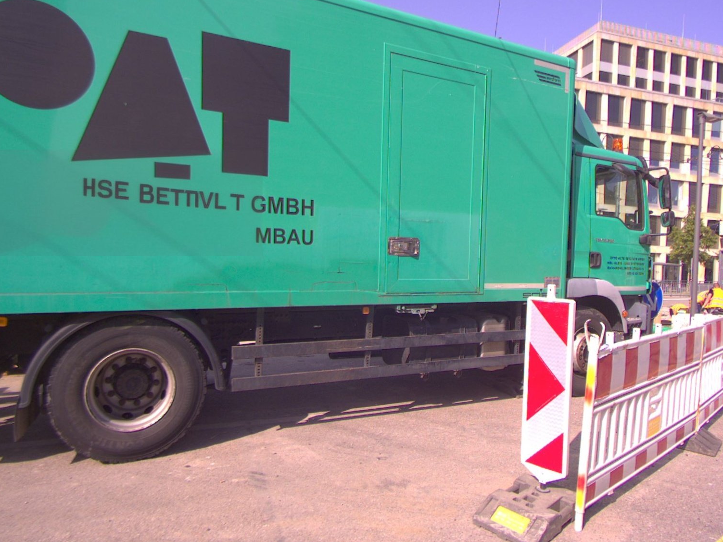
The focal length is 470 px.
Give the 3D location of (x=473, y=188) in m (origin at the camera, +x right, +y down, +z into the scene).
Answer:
(1.08, -0.76, 4.56)

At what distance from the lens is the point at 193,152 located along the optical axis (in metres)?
3.46

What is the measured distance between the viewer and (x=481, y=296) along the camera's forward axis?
15.6 ft

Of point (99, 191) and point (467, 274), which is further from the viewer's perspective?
point (467, 274)

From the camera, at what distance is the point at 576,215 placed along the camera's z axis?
5328mm

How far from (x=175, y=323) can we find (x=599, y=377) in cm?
289

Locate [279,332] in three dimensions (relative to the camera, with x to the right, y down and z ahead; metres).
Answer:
(-0.77, 0.56, 4.49)

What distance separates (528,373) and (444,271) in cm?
166

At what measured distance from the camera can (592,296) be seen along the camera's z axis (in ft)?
17.8

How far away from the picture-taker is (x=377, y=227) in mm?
4149

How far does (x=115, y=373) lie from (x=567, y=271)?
4.62m

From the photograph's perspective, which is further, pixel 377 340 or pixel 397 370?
pixel 377 340

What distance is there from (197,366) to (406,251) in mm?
1982

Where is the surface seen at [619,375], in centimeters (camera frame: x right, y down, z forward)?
(161, 62, 288)

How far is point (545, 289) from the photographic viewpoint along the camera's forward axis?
4.89 m

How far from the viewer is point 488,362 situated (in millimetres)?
2946

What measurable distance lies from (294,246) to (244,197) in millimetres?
532

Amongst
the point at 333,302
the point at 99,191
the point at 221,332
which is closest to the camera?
the point at 99,191

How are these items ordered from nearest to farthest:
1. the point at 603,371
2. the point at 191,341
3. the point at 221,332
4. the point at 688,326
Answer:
1. the point at 603,371
2. the point at 191,341
3. the point at 221,332
4. the point at 688,326

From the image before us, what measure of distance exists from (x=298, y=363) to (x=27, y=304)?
189 cm

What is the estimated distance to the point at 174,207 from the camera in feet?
11.4

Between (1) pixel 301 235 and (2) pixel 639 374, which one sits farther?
(1) pixel 301 235

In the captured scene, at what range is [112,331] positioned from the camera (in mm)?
3430
